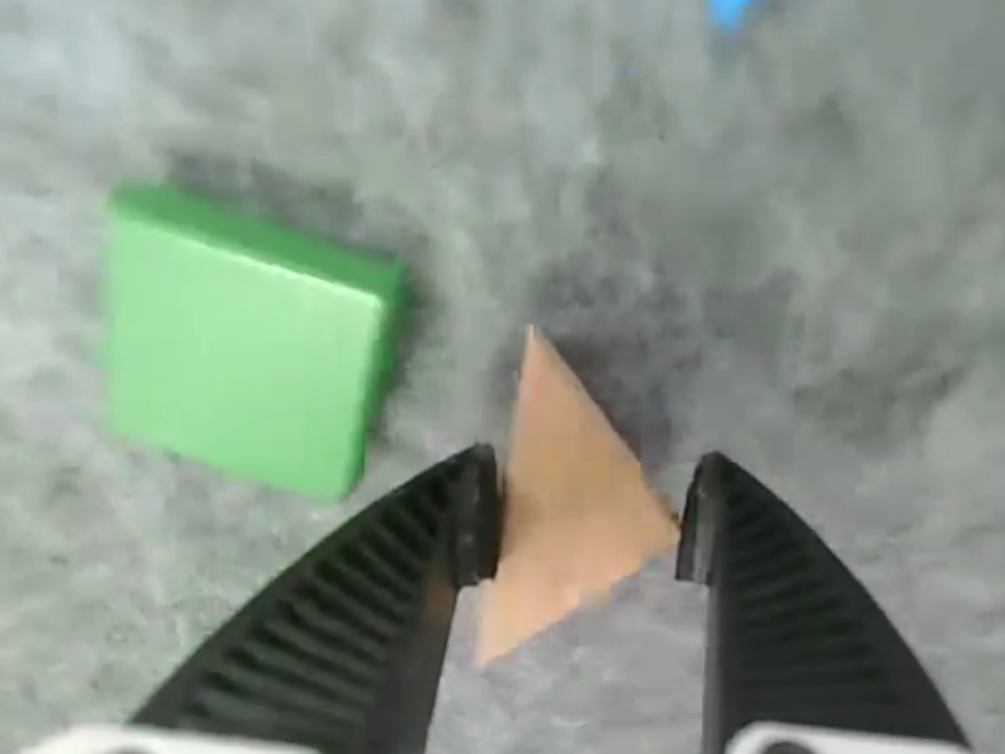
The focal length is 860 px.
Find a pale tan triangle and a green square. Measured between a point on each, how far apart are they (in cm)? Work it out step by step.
Pale tan triangle: pixel (584, 517), depth ≈ 11.8 cm
Green square: pixel (252, 329), depth ≈ 10.7 cm
Difference across the image ≈ 4.9 cm
Depth difference = 11.8 − 10.7 = 1.1 cm
Total distance = √(difference across the image² + depth difference²) = √(4.9² + 1.1²) = 5.0 cm
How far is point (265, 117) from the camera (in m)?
0.105
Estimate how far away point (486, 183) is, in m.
0.108
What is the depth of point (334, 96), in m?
0.103
